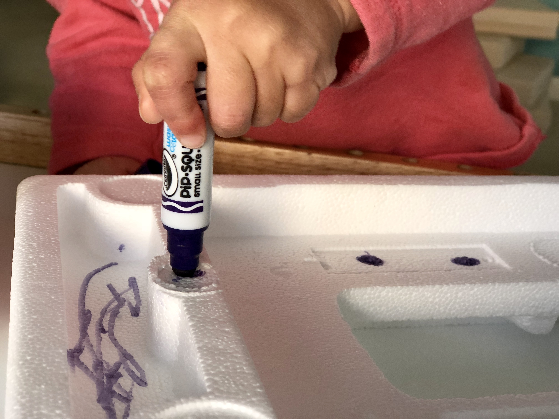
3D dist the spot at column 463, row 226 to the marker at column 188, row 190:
15.9 cm
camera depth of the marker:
30.0 cm
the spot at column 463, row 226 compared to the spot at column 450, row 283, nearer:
the spot at column 450, row 283
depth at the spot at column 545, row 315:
36.3 cm
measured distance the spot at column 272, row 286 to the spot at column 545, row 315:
11.4 cm
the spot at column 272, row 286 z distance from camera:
34.3 cm
